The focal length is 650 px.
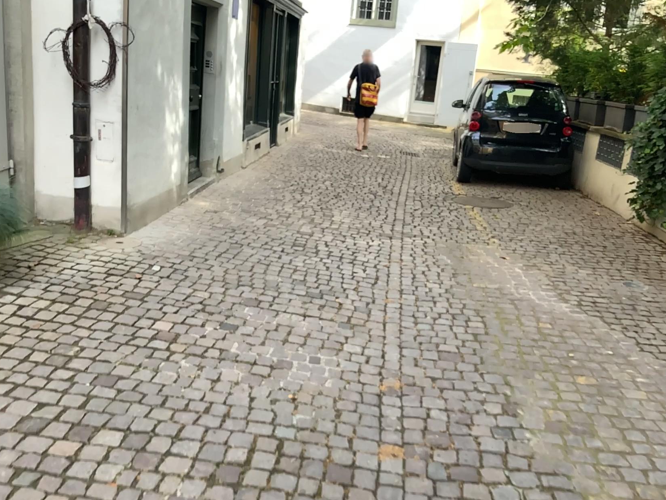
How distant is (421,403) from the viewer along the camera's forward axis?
9.54 ft

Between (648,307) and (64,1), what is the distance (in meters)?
4.58

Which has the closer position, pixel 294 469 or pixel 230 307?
pixel 294 469

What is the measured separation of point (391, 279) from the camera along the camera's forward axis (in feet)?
15.3

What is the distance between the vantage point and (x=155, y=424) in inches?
98.6

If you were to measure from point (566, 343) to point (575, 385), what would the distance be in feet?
1.86

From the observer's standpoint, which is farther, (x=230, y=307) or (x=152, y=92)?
(x=152, y=92)

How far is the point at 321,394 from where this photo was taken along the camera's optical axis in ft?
9.47

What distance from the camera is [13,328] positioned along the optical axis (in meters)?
3.14

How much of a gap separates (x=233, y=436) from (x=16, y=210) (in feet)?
6.27

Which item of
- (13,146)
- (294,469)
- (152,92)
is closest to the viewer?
(294,469)

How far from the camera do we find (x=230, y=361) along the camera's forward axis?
309cm

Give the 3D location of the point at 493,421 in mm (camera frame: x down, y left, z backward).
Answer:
(739, -692, -2789)

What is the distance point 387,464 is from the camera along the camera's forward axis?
2.44 m

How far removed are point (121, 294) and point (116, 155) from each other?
4.63 ft

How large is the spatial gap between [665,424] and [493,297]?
1694mm

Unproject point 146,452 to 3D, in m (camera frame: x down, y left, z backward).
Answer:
(0.72, 0.67, -2.33)

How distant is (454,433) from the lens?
8.80ft

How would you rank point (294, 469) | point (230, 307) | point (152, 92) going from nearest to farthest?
point (294, 469), point (230, 307), point (152, 92)

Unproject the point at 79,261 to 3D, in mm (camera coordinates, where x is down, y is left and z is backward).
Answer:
(74, 1629, -4174)

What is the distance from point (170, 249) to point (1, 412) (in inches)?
88.5

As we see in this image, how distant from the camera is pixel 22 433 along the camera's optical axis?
2.36 metres
